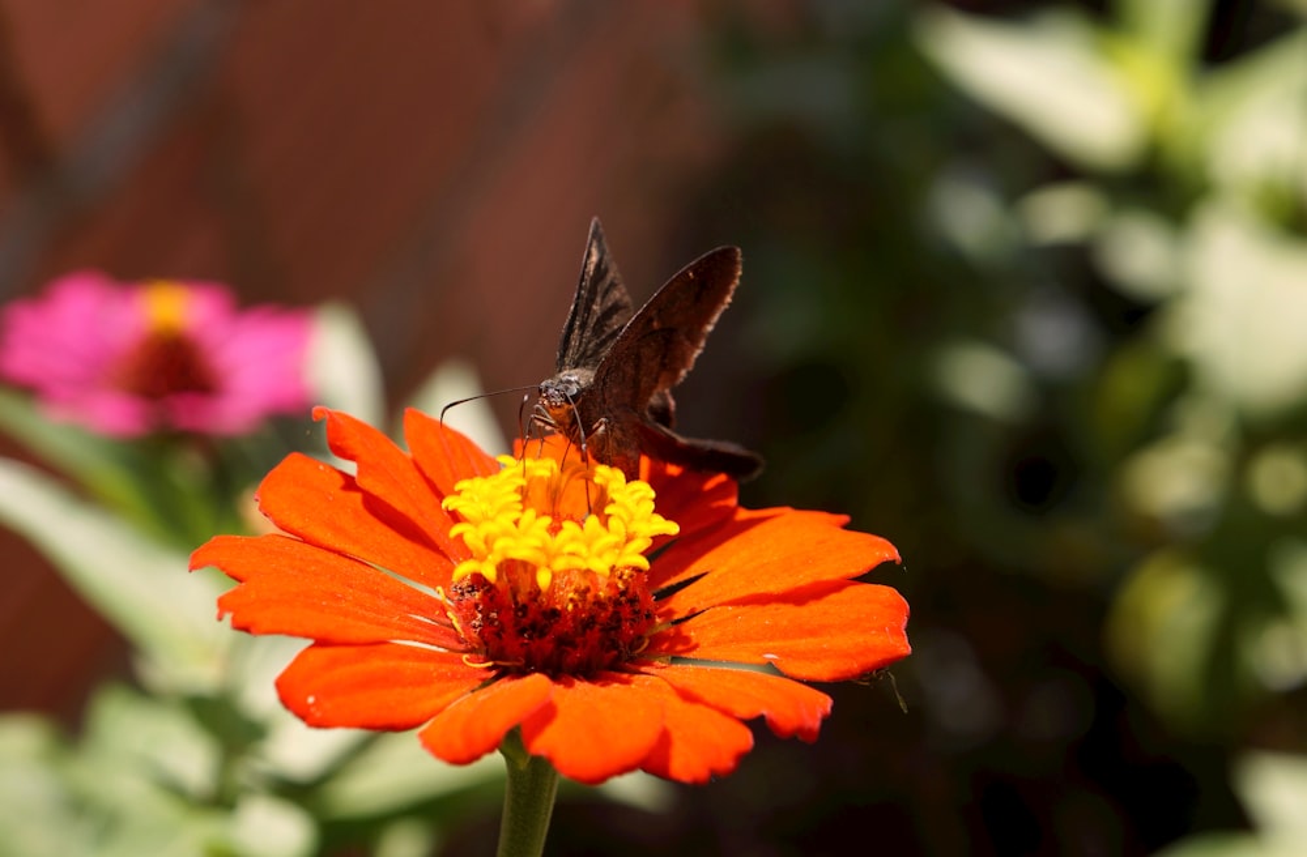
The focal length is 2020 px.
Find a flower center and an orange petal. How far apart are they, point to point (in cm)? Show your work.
Flower center: at (554, 566), depth ≈ 17.6 cm
Orange petal: at (319, 593), depth ≈ 16.2 cm
Offset in the image plane ≈ 1.8 cm
Depth offset = 17.6 − 16.2 = 1.4 cm
Distance = √(offset in the image plane² + depth offset²) = √(1.8² + 1.4²) = 2.3 cm
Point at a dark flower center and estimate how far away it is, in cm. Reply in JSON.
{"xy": [554, 626], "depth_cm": 17.4}
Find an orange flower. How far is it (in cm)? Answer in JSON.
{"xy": [552, 602], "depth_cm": 17.6}
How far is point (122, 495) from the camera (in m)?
0.247
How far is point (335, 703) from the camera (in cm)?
14.8
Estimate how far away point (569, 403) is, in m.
0.183
